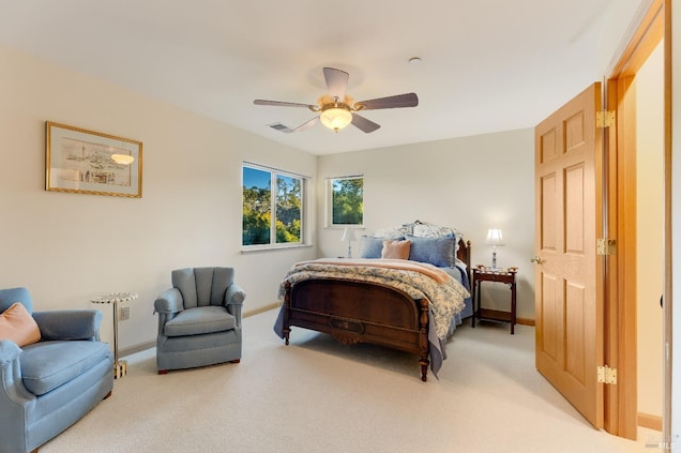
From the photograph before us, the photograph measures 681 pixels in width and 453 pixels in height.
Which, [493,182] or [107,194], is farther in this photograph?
[493,182]

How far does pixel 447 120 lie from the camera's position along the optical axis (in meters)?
3.90

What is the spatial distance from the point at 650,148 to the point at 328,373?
284 cm

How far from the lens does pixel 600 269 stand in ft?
6.35

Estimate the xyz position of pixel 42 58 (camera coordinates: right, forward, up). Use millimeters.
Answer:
(-2389, 2521, 1347)

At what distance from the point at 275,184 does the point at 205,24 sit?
312cm

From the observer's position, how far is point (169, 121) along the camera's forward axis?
11.4 feet

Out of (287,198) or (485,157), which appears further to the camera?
(287,198)

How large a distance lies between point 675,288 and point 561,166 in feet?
5.26

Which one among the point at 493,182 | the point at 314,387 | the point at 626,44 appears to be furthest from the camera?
the point at 493,182

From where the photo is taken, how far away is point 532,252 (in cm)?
413

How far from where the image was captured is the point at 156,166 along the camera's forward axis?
3.38 meters

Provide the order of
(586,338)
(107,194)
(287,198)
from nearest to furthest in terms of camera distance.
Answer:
1. (586,338)
2. (107,194)
3. (287,198)

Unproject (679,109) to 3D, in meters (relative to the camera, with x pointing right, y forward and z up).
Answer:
(1.08, 1.00, 0.37)

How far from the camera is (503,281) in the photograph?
3.83 meters

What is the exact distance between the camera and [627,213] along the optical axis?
1.87 metres

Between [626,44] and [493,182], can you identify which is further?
[493,182]

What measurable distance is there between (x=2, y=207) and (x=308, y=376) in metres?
2.70

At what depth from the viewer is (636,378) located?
6.12ft

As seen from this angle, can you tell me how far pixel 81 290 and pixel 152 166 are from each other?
1358mm

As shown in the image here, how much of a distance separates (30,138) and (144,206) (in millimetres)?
998

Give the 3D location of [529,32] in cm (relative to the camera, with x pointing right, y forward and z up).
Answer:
(127, 211, 130)

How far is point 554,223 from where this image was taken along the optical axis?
96.5 inches
